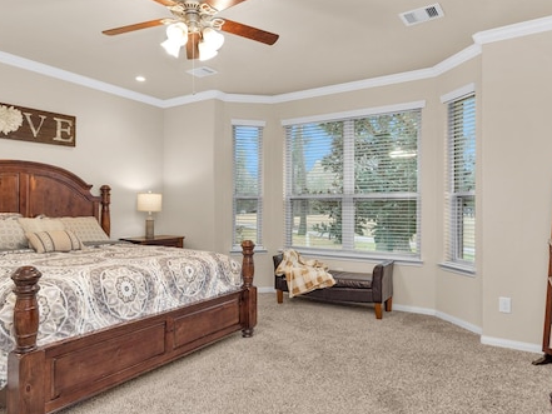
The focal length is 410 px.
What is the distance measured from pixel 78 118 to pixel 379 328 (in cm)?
412

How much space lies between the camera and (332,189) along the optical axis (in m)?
5.34

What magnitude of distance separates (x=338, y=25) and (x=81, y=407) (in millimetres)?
3407

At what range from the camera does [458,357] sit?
329 centimetres

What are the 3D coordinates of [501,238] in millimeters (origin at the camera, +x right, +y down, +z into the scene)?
(1953, 275, 3591)

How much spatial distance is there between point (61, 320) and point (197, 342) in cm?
119

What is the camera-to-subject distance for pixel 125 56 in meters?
4.14

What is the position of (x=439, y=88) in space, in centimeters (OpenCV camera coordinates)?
(179, -130, 456)

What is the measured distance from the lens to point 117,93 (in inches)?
204

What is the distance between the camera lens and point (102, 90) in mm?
5008

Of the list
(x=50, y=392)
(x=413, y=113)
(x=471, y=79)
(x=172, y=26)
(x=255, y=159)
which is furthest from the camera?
(x=255, y=159)

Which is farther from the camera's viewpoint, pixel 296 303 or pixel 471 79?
pixel 296 303

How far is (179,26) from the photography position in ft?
8.88

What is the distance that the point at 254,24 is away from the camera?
3399 millimetres

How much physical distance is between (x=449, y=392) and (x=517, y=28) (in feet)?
9.70

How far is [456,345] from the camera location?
11.7 ft

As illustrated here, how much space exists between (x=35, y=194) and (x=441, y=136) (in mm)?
4432

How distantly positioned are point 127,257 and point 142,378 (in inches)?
37.4

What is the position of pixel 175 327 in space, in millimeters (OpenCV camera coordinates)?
(-747, 894, 2970)

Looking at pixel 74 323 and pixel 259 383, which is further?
pixel 259 383

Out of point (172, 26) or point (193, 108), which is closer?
point (172, 26)

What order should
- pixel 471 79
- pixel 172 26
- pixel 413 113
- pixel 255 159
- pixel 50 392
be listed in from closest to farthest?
1. pixel 50 392
2. pixel 172 26
3. pixel 471 79
4. pixel 413 113
5. pixel 255 159

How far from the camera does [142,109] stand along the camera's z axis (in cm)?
553
